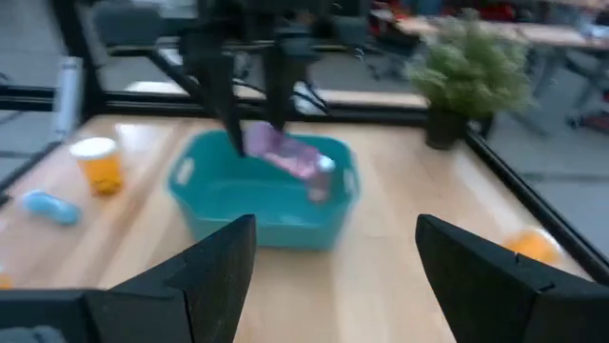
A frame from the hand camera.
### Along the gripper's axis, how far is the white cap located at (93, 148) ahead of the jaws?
I'd say 27.2cm.

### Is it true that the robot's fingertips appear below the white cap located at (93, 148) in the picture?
Yes.

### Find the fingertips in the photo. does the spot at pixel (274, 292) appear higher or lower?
The spot at pixel (274, 292) is lower in the photo.

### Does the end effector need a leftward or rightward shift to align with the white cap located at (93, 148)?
Left!

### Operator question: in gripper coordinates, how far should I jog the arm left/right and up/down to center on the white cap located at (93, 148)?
The gripper should go 27.7cm to the left and 5.0cm down.

